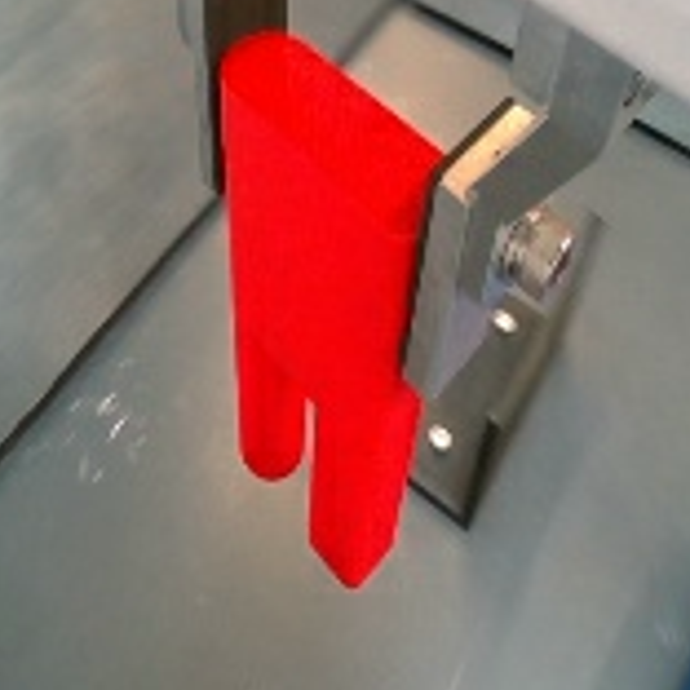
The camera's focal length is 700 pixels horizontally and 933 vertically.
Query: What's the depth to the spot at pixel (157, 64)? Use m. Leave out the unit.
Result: 0.442
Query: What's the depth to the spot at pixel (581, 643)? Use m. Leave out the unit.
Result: 0.341
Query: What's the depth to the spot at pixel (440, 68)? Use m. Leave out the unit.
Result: 0.551
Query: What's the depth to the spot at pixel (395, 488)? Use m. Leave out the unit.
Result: 0.176
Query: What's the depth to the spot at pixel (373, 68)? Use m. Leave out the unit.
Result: 0.549
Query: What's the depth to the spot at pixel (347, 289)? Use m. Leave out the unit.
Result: 0.134
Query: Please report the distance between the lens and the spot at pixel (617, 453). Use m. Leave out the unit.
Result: 0.393
